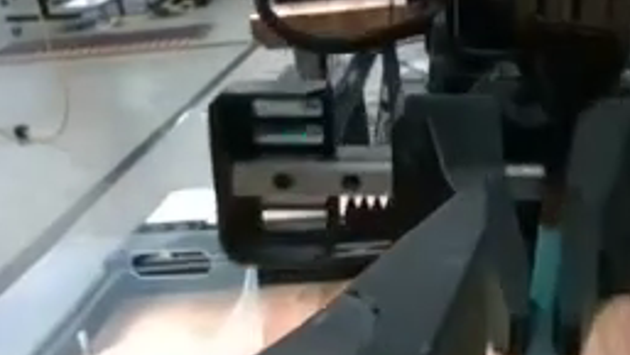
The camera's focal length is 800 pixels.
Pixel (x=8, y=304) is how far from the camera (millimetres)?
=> Roughly 551 millimetres from the viewpoint.
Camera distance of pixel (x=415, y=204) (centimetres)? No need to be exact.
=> I'd say 23 centimetres.
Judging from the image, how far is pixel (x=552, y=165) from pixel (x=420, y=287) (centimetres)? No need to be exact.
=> Around 17 centimetres, point to point.
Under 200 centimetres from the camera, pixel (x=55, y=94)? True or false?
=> false
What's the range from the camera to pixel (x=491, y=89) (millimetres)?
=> Somewhere near 240 millimetres.
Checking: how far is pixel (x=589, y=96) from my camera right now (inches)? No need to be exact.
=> Pixel (x=589, y=96) sits about 9 inches away.
